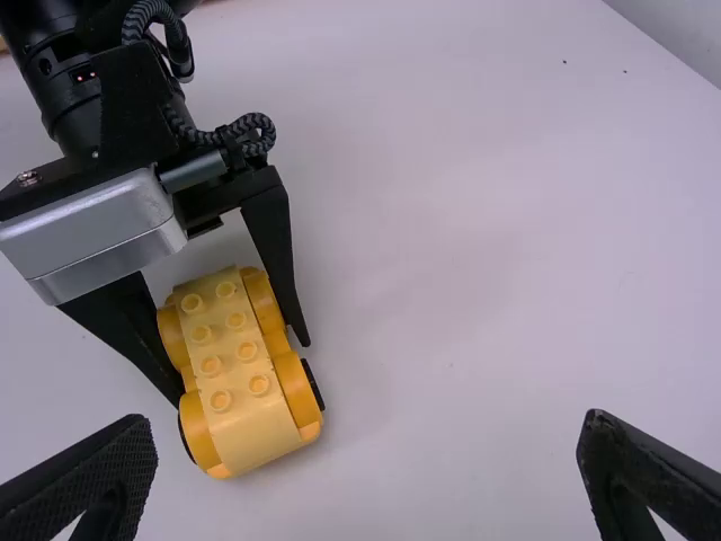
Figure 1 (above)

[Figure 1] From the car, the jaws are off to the right as seen in the photo.
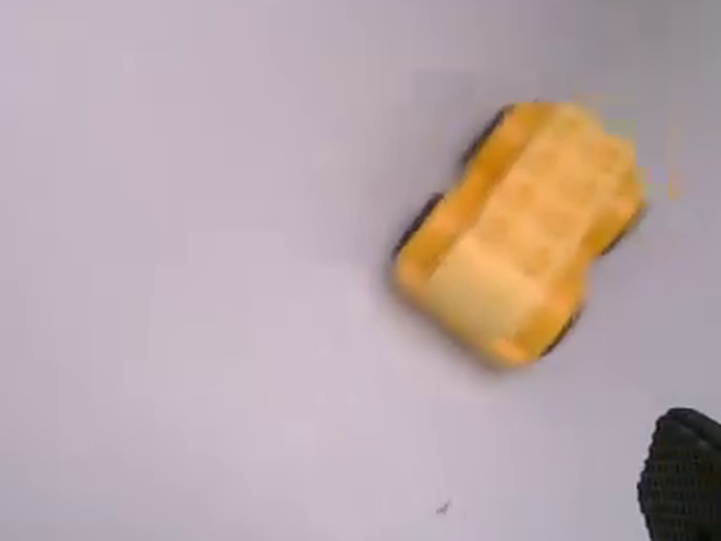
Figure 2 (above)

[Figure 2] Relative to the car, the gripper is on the left.
